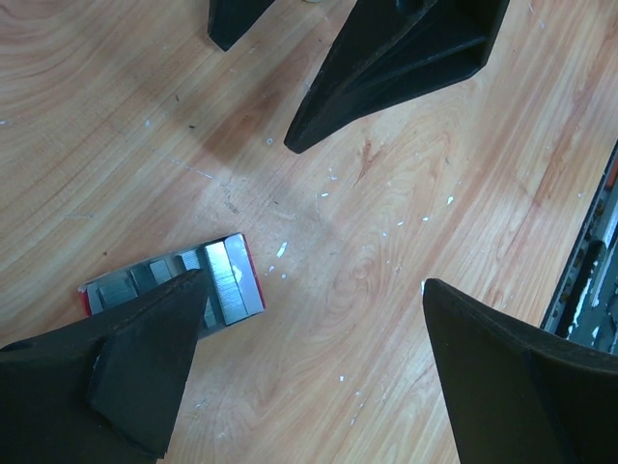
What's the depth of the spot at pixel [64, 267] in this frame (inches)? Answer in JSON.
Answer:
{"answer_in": 5.7}
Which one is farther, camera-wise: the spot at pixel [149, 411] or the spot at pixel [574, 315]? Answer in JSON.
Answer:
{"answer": "spot at pixel [574, 315]"}
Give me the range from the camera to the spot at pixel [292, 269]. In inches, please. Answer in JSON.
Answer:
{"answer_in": 7.6}
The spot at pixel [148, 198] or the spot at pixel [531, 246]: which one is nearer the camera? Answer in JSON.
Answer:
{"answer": "spot at pixel [148, 198]"}
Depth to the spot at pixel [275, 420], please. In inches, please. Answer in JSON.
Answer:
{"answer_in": 7.3}
